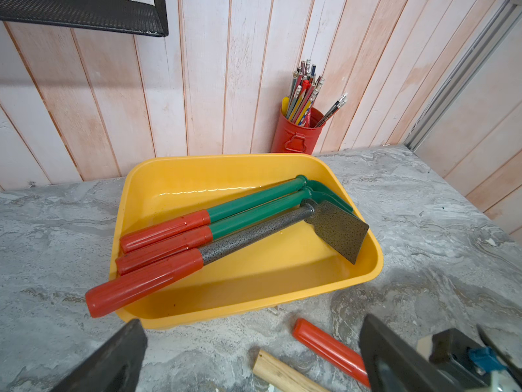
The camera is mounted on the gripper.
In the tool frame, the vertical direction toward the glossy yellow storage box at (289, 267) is down.
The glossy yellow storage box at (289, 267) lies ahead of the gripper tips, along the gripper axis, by 20 cm.
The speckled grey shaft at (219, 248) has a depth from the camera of 28 cm.
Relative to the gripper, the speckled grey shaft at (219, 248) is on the left.
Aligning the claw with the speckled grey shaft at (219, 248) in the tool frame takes 4 cm left and 9 cm down.
